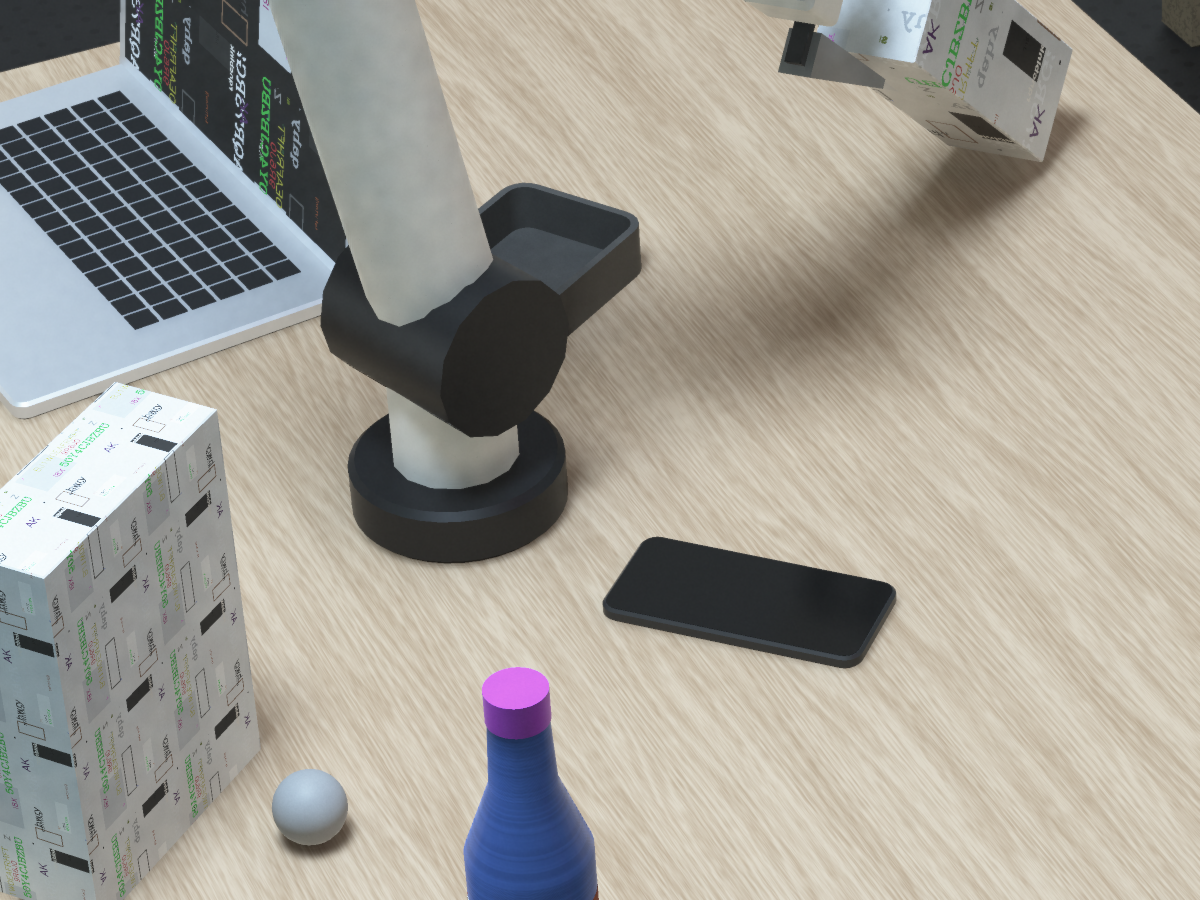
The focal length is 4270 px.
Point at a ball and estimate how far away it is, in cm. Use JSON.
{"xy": [309, 807], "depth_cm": 214.6}
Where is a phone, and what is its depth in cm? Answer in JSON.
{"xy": [750, 602], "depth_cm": 230.3}
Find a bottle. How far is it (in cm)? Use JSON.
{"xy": [526, 804], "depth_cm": 191.1}
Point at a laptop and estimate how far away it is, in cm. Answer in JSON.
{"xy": [158, 206], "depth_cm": 266.0}
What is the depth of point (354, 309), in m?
2.318
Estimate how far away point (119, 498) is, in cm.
205.2
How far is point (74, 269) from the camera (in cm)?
260.7
